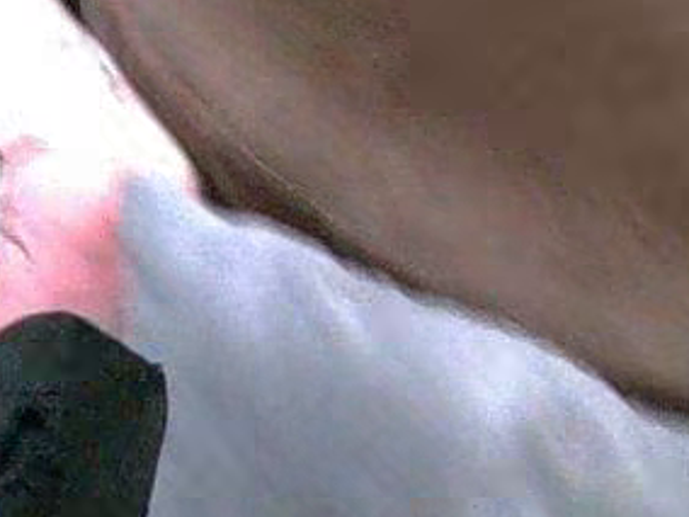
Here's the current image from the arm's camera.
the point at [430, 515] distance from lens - 0.307 m.
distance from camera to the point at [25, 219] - 0.447 m.
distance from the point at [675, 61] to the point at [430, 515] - 0.233 m.
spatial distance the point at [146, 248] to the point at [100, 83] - 0.132 m.
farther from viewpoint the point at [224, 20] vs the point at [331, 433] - The point at [224, 20].
